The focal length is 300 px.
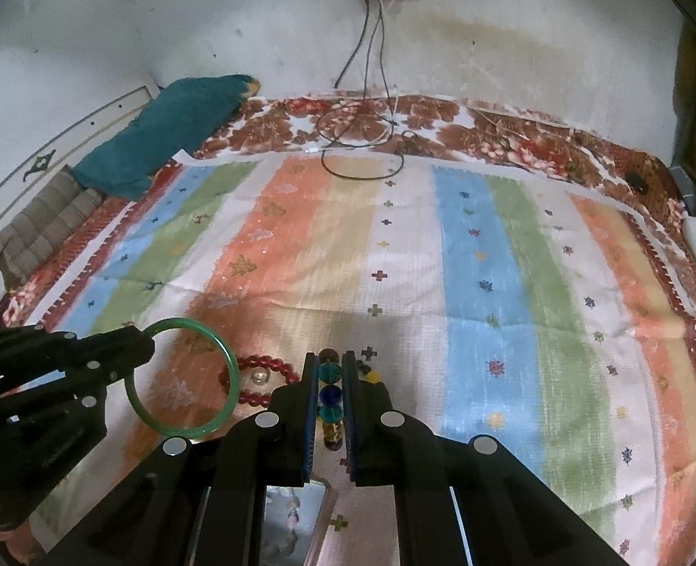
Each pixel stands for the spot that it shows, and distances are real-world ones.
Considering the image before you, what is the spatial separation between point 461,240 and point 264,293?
290mm

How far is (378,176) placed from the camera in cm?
54.6

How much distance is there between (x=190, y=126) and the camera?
0.689 m

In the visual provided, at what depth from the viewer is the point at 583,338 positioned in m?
0.293

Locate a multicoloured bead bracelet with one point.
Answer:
(329, 392)

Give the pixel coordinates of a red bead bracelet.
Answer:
[268,363]

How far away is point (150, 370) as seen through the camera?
0.280m

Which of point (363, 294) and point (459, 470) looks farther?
point (363, 294)

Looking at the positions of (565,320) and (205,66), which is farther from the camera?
(205,66)

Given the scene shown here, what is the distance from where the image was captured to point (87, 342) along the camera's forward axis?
111 mm

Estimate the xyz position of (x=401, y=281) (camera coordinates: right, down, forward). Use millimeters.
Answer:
(67, -2, 368)

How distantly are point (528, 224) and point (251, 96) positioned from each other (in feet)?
3.111

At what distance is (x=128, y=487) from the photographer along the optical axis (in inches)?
1.70

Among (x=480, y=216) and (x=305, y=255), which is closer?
(x=305, y=255)

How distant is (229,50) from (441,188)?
2.917 ft

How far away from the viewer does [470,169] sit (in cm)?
57.7

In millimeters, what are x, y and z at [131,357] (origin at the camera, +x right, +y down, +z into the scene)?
(-114, 39, 123)

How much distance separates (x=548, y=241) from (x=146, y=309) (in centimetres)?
63.3

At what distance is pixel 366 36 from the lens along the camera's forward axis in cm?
66.7
